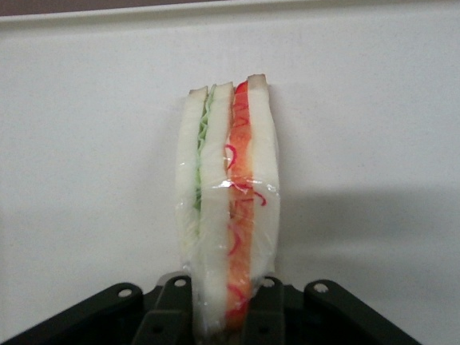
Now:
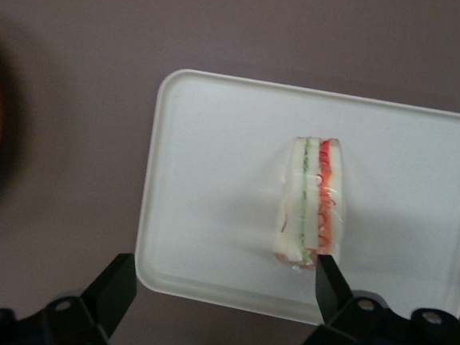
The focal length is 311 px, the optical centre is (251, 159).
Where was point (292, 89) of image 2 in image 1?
[172, 15]
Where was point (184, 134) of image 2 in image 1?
[12, 133]
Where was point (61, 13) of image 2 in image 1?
out of view
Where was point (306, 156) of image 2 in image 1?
[203, 118]
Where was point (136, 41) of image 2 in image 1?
out of view
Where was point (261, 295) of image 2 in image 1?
out of view
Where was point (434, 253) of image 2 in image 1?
out of view
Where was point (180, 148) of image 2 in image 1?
[11, 158]
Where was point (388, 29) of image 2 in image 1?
out of view
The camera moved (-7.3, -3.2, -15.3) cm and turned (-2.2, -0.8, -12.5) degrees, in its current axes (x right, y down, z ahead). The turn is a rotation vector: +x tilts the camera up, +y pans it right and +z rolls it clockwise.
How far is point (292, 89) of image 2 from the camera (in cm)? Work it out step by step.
Match in image 1: (172, 15)
Lens distortion: small
With the camera's turn undone = (172, 15) rotated by (2.2, 0.8, 12.5) degrees = (210, -13)
Parallax in y = -13 − 89 = -102 px
Pixels from centre = -13 − 159 = -172 px
Depth = (focal length × move down − pixels from centre × move ahead) / parallax = (311 × (-3.2) − (-172) × (-15.3)) / (-102) = (-995.2 − 2631.6) / (-102) = -3626.8 / (-102) = 35.6 cm
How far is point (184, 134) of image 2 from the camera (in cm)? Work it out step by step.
Match in image 1: (12, 133)
Lens distortion: small
With the camera's turn undone = (12, 133) rotated by (2.2, 0.8, 12.5) degrees = (30, 71)
Parallax in x = 30 − 184 = -154 px
Pixels from centre = 30 − 251 = -221 px
Depth = (focal length × move right − pixels from centre × move ahead) / parallax = (311 × (-7.3) − (-221) × (-15.3)) / (-154) = (-2270.3 − 3381.3) / (-154) = -5651.6 / (-154) = 36.7 cm
